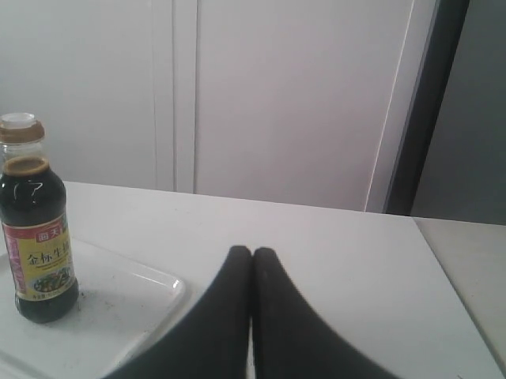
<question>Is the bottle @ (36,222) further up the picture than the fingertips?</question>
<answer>yes</answer>
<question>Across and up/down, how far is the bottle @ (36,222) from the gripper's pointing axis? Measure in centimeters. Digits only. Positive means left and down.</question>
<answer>(21.4, 11.3)</answer>
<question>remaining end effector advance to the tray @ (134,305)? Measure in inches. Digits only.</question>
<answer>11.6</answer>
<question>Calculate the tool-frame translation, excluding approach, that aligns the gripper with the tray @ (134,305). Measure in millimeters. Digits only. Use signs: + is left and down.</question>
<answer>(141, 248)</answer>
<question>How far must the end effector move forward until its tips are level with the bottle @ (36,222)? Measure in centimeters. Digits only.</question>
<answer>25.6</answer>
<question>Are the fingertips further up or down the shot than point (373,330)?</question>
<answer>up</answer>
